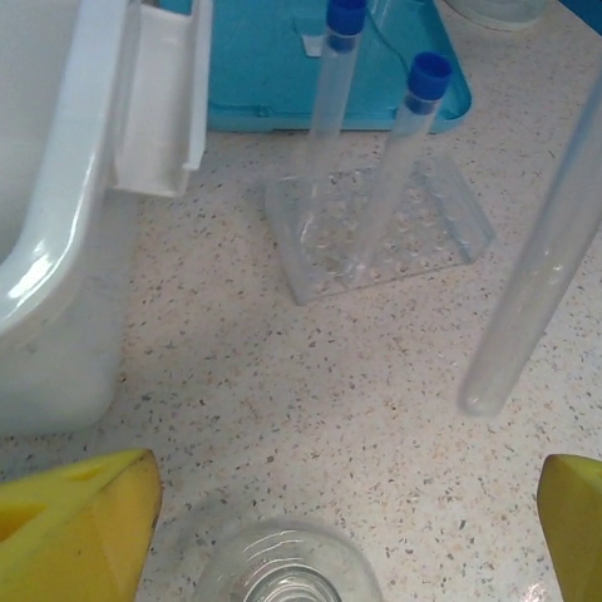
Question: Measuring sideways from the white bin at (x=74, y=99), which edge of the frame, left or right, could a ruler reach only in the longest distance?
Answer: Right

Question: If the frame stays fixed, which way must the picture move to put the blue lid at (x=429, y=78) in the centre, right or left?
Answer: Left

